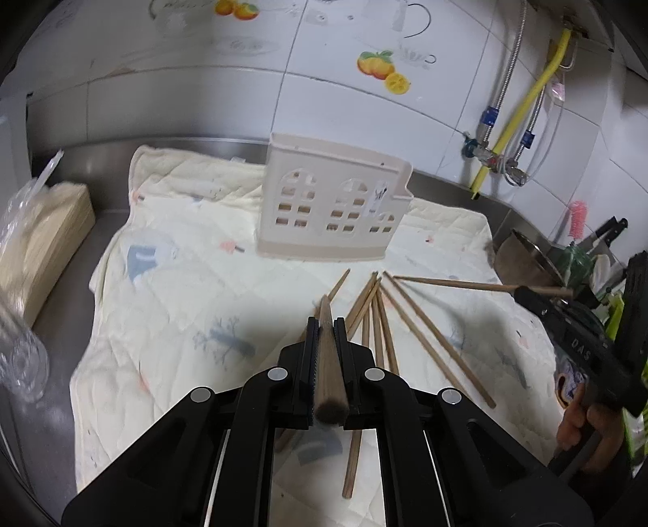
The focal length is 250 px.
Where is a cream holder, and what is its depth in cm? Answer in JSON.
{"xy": [332, 207], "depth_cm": 28.2}
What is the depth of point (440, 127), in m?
0.38
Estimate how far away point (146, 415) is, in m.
0.13
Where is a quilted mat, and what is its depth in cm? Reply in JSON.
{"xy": [170, 284], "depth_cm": 23.1}
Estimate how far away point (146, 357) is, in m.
0.17
